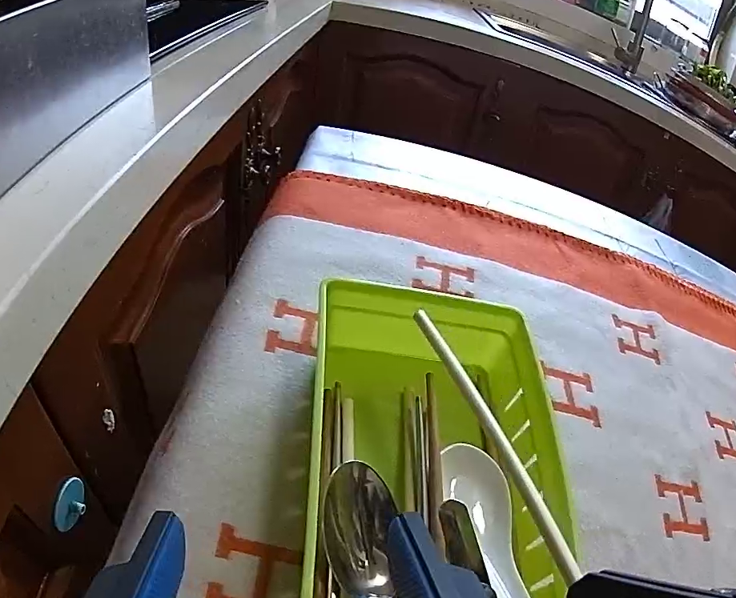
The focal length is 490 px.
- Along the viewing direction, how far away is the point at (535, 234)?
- 44.4 cm
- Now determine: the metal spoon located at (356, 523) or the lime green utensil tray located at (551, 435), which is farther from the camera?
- the lime green utensil tray
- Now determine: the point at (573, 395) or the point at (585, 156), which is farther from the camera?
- the point at (585, 156)
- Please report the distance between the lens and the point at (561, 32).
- 118.4 cm
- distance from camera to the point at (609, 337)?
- 36.0 cm
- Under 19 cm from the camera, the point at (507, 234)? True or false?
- false
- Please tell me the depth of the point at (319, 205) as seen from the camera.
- 39.8 cm
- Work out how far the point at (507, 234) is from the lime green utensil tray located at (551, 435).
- 24.7 cm
